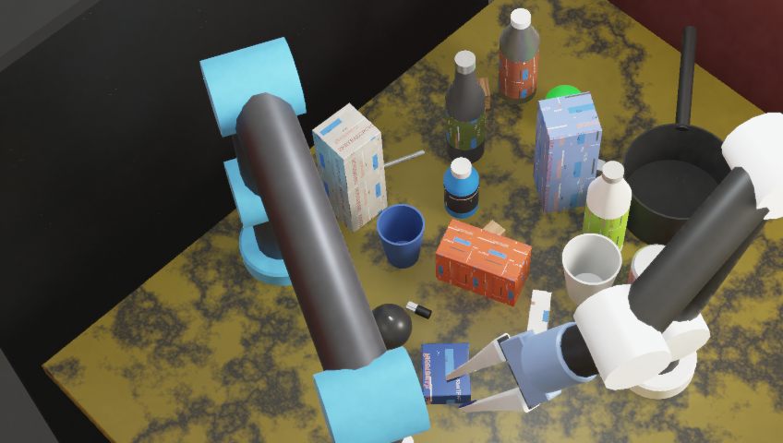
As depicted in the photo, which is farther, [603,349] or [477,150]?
[477,150]

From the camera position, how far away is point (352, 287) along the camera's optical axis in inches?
65.38

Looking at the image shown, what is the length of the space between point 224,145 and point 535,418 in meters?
0.717

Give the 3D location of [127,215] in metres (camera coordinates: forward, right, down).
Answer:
(2.325, -0.421, -0.010)

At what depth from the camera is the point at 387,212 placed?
2.146m

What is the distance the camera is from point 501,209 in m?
2.236

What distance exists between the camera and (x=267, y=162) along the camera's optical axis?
171.8 centimetres

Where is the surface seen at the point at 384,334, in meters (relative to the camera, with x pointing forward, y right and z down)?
(2.071, -0.010, 0.161)

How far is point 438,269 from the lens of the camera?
2.148 metres

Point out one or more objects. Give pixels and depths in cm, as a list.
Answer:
- box [483,262]: 209.9 cm
- cup [590,266]: 215.3 cm

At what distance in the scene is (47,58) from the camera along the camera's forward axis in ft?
6.384

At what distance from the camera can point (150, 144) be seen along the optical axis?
2248 mm

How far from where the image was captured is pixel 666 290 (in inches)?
65.95

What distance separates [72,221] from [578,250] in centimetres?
76.7

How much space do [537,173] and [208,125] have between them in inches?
21.06

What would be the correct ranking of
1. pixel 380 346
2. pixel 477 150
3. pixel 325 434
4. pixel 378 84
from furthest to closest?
pixel 378 84
pixel 477 150
pixel 325 434
pixel 380 346

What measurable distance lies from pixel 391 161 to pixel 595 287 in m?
0.406

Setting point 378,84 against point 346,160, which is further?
point 378,84
